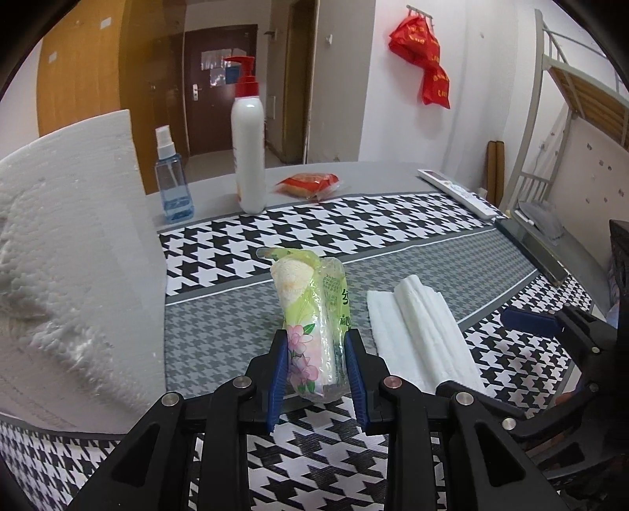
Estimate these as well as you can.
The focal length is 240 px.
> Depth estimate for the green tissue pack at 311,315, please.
11.4 cm
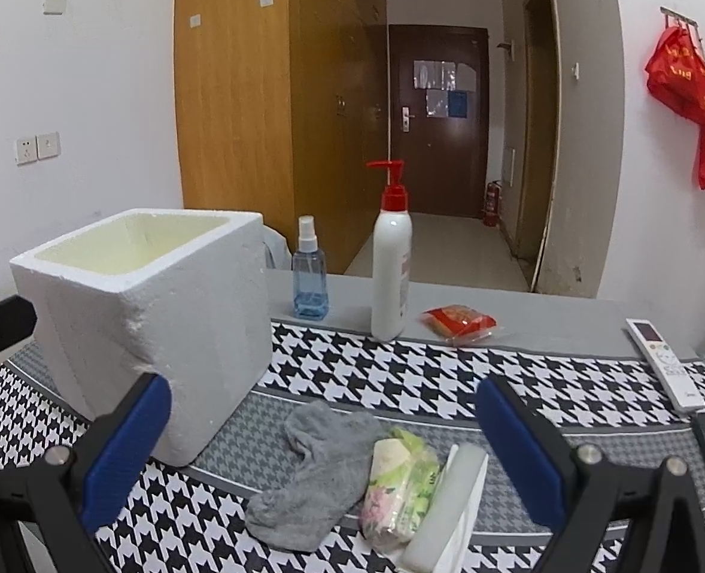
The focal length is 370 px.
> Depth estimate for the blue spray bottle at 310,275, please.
44.6 cm
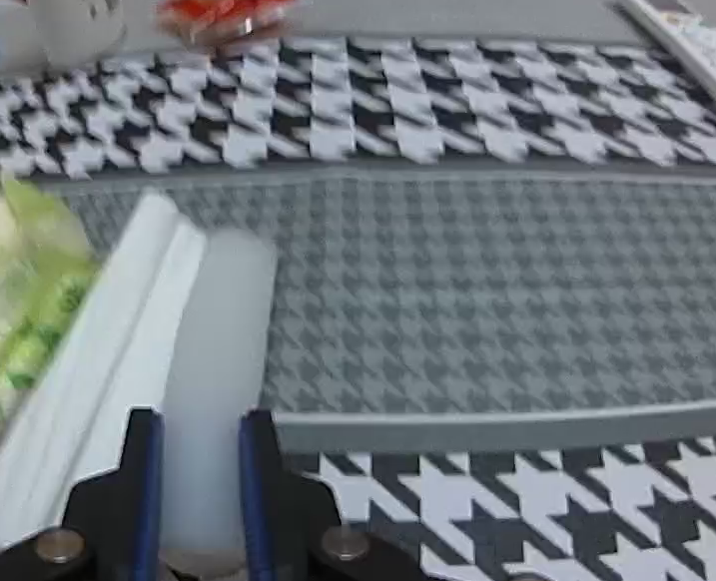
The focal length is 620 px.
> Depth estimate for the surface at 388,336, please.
17.4 cm
